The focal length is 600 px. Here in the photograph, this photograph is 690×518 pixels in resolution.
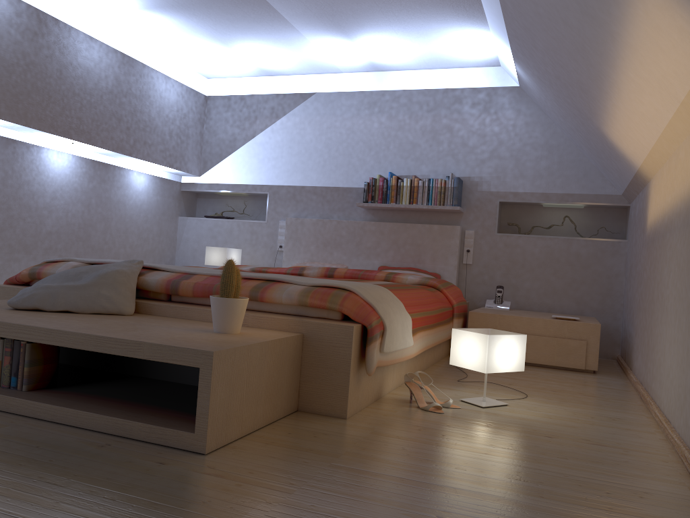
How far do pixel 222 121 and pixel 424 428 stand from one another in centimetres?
459

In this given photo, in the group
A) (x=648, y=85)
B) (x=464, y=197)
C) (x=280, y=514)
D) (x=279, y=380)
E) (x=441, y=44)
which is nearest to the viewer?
(x=280, y=514)

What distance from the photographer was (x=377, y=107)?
5.49 metres

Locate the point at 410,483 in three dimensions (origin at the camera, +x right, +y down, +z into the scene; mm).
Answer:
(180, 621, 1651)

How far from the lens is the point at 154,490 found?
1.48m

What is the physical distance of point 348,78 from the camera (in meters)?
5.60

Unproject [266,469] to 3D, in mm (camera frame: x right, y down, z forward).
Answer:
(-221, 591, 1682)

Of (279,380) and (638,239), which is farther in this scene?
(638,239)

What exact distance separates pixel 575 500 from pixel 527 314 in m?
2.85

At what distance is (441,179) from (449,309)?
4.90ft

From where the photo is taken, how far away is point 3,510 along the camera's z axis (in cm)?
130

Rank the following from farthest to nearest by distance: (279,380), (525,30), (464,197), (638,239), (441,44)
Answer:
(464,197), (441,44), (638,239), (525,30), (279,380)

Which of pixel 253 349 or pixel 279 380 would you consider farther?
pixel 279 380

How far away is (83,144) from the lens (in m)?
4.70

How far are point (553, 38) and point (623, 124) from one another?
59 centimetres

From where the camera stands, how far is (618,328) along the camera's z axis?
4.73 meters

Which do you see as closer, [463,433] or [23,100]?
[463,433]

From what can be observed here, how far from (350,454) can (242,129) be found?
15.2 ft

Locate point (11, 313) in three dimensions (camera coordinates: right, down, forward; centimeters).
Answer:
(-129, 21, 230)

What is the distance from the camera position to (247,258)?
19.4 ft

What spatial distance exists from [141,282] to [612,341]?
369 centimetres

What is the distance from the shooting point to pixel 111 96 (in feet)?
16.0

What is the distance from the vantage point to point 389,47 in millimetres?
4876
